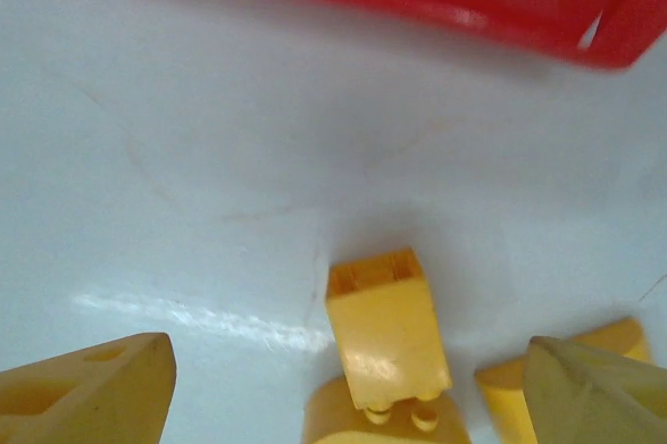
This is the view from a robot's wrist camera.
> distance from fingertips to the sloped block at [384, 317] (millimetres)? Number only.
42
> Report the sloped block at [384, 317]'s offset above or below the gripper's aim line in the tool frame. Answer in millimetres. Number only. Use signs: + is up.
-20
